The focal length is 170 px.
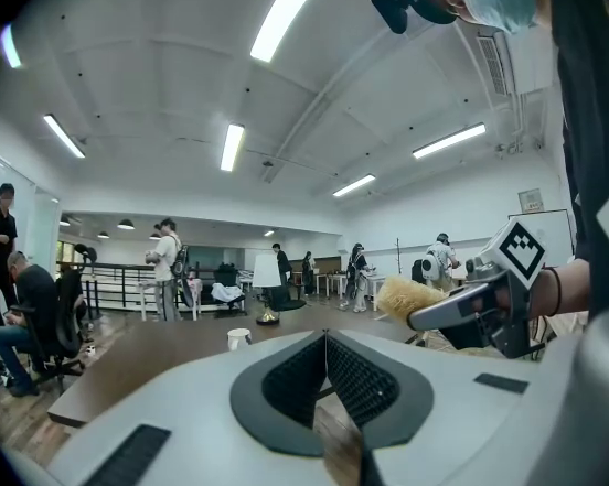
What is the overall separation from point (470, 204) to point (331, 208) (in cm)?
392.4

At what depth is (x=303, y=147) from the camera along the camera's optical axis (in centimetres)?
324.9

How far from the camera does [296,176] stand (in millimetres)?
4317

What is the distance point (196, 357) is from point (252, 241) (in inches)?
225.06

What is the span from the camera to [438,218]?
3.05 m

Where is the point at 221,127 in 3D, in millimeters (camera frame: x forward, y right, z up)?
(2665, -1612, 2187)

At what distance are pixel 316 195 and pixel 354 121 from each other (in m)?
2.78

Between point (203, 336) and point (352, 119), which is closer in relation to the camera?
point (203, 336)

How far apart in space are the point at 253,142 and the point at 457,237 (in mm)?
4762

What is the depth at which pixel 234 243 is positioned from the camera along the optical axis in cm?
573.4

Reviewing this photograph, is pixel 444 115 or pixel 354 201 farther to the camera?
pixel 354 201

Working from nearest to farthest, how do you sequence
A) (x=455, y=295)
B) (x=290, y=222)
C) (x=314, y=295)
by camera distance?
1. (x=455, y=295)
2. (x=290, y=222)
3. (x=314, y=295)

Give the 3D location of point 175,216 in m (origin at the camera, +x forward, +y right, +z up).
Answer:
(3.347, -2.953, 0.617)

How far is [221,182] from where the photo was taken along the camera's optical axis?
12.722ft

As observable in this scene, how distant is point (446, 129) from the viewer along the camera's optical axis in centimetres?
203.5

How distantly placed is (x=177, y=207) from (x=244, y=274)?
2.27m

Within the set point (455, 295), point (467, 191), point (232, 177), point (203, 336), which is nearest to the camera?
point (455, 295)

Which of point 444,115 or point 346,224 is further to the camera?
point 346,224

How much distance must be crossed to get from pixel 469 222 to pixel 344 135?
122.51 inches

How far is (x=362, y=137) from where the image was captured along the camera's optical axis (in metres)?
2.83

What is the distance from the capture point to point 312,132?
275.7 cm

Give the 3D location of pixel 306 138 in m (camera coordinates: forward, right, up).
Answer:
(2.847, 0.000, 1.973)

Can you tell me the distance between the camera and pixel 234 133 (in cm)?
199.6
